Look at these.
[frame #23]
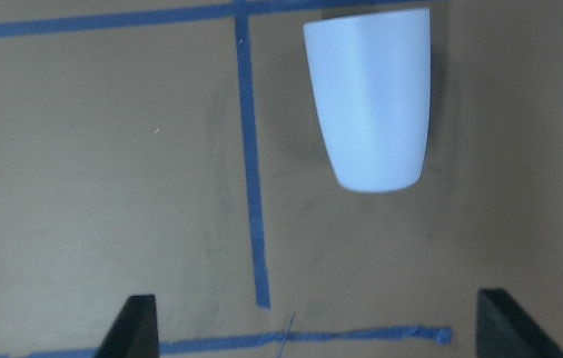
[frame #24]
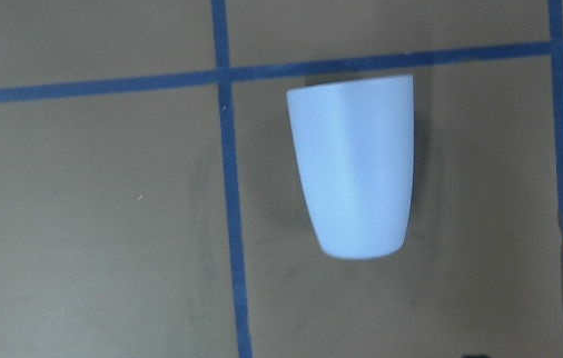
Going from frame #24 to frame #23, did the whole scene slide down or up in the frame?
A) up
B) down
A
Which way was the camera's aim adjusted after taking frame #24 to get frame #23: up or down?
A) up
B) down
B
